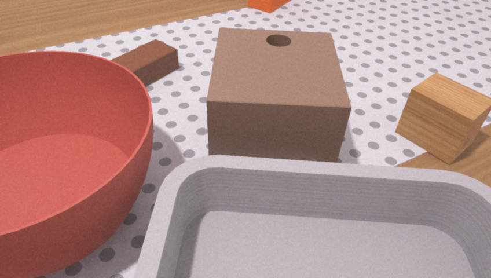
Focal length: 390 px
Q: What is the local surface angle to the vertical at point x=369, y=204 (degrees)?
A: 0°
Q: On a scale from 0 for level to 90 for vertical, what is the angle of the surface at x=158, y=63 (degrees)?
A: 90°
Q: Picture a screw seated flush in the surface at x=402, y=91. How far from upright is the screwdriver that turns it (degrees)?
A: 0°
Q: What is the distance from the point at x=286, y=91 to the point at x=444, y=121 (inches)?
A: 4.2 inches
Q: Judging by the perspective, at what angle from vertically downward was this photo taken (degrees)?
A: 48°
